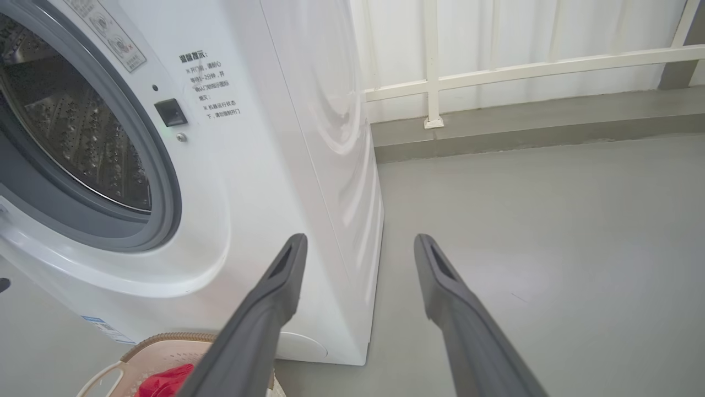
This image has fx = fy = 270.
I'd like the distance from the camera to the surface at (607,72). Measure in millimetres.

approx. 1022 millimetres

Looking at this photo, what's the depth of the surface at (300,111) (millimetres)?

approx. 272 millimetres

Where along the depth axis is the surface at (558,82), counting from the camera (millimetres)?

approx. 1080 millimetres

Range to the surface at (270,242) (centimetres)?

approx. 30.5 centimetres

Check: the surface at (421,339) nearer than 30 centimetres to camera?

no

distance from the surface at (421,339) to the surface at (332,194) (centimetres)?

approx. 35.5 centimetres

